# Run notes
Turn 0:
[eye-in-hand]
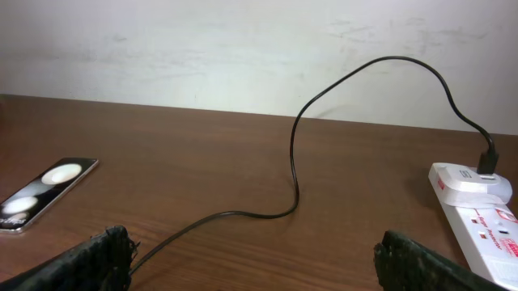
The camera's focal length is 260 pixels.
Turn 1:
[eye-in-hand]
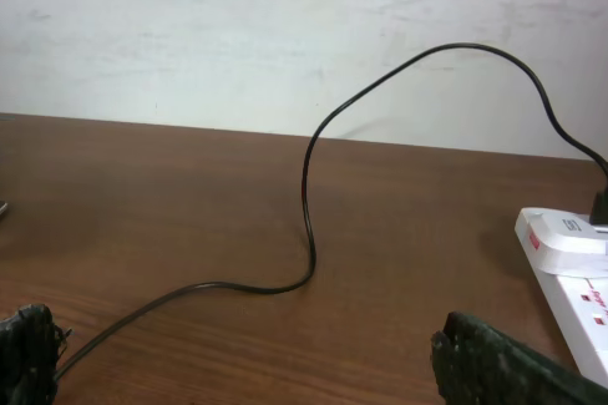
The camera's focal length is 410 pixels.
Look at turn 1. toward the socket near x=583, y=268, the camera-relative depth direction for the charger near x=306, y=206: closer
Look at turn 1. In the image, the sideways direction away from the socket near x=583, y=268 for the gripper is left.
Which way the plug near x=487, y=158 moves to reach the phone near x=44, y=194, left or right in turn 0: left.
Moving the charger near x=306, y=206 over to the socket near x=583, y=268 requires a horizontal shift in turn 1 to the right.
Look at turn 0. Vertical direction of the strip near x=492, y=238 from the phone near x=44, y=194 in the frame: down
